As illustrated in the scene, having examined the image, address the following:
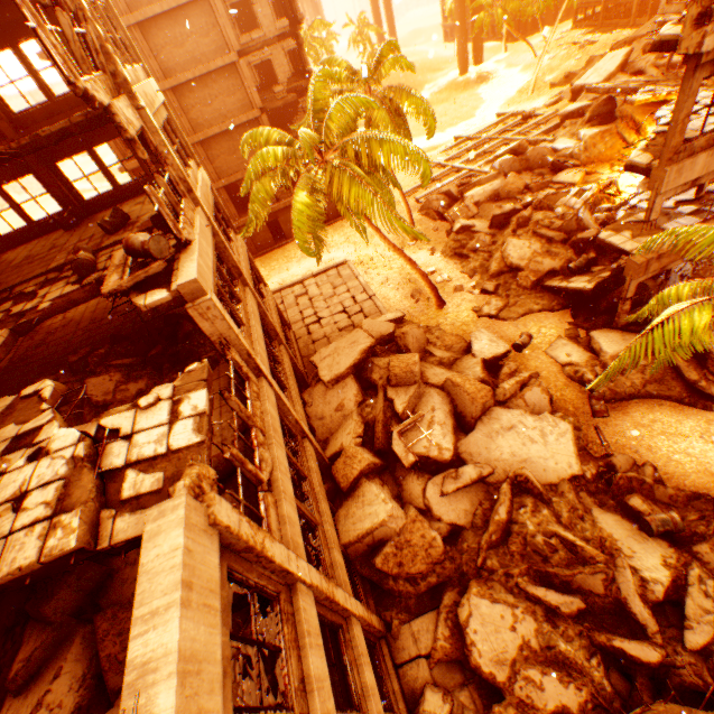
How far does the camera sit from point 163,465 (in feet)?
16.3

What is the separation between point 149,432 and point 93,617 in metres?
2.92

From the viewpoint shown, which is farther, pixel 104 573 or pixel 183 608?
pixel 104 573

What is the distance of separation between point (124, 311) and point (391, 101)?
701 inches

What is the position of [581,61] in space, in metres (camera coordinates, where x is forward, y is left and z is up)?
(44.19, -27.57, 36.37)

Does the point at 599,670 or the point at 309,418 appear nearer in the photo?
the point at 599,670

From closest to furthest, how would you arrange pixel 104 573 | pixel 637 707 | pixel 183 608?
1. pixel 183 608
2. pixel 104 573
3. pixel 637 707

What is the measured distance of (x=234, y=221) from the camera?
28771 millimetres

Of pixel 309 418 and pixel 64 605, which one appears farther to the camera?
pixel 309 418

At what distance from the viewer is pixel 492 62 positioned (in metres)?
58.4

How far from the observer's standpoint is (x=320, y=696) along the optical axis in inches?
189

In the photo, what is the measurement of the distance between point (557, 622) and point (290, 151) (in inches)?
700

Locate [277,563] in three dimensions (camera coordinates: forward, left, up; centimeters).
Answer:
(515, 114, -297)

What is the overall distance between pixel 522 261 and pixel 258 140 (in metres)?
13.5

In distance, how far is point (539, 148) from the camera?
81.3ft

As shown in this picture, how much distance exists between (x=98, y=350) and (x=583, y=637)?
15122 mm

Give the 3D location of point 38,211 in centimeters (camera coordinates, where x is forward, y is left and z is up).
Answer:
(6565, 5828, 2668)

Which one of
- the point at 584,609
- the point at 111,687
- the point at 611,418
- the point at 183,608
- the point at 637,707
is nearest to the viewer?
the point at 183,608

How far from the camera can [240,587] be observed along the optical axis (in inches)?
223

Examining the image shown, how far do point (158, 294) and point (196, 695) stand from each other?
698cm

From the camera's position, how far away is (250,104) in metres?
24.6

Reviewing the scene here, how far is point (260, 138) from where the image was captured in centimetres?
1485

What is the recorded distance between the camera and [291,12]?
80.7 ft
